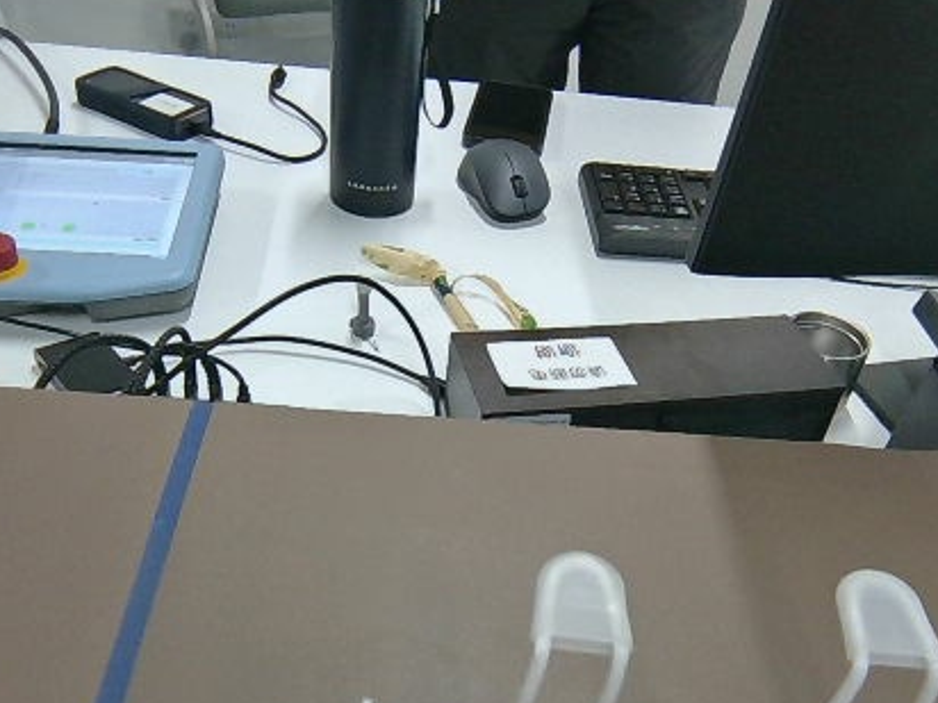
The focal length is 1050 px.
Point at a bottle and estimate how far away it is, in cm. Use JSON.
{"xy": [379, 3], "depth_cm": 75.2}
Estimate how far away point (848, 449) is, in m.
0.527
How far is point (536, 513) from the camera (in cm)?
47.1
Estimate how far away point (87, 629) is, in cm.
39.8
